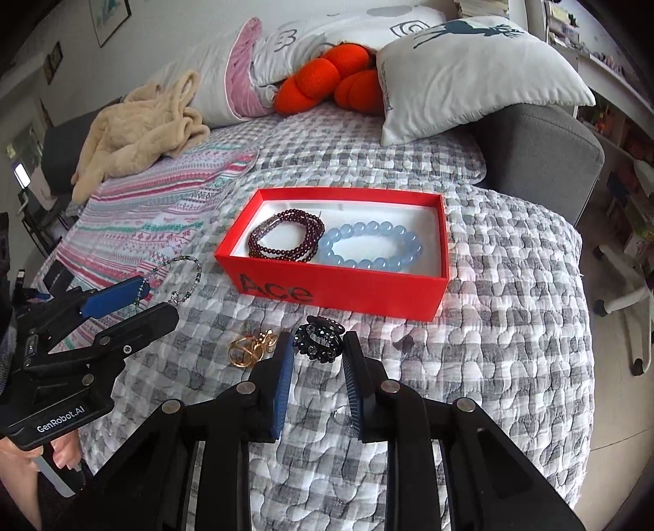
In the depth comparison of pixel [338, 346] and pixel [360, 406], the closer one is pixel [360, 406].
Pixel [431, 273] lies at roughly 16.5 centimetres from the camera.
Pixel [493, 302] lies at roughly 18.2 centimetres from the camera.
